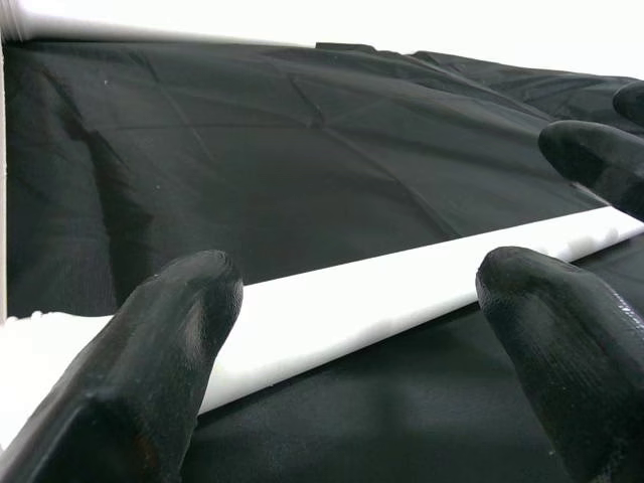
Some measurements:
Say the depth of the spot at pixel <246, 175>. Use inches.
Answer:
10.3 inches.
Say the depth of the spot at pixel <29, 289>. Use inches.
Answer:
6.1 inches.
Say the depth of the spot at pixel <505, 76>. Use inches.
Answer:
24.6 inches.
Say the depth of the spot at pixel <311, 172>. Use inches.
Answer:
11.0 inches.
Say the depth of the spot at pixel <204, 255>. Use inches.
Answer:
3.5 inches.
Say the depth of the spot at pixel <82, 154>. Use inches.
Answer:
10.0 inches.
